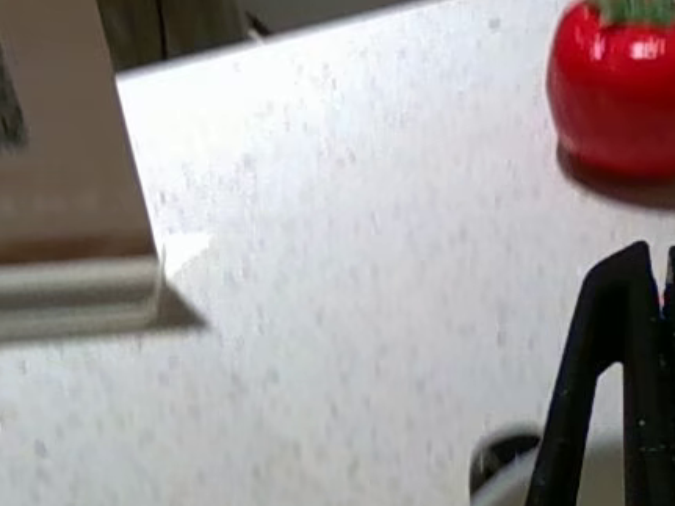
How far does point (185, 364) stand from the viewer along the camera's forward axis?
0.346 m

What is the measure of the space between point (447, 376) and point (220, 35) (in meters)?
1.250

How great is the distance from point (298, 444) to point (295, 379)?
0.028 m

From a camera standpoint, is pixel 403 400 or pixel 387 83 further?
pixel 387 83

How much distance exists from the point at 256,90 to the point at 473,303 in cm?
17.1

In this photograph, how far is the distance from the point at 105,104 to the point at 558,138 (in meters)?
0.189

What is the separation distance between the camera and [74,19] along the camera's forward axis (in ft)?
1.058

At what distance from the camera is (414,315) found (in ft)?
1.165

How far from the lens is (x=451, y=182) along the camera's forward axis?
0.415 meters

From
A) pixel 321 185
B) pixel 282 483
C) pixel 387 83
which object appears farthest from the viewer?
pixel 387 83

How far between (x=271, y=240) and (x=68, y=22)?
10.7 cm

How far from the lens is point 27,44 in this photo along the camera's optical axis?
1.074 ft

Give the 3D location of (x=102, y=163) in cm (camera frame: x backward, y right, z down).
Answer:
(-35.2, -7.2, -2.7)

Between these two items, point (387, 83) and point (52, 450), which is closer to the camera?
point (52, 450)

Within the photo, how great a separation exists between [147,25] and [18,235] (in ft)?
4.690

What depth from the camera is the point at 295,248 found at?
15.32 inches

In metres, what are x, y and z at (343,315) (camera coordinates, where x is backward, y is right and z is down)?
(-0.358, 0.003, 0.022)

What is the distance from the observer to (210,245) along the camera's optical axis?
15.51 inches

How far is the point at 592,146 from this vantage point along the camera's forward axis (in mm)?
392

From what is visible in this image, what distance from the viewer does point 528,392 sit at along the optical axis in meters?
0.322

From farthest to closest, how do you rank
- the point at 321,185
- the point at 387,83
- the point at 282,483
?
the point at 387,83, the point at 321,185, the point at 282,483

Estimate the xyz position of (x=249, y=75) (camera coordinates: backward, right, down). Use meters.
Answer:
(-0.490, -0.036, -0.079)
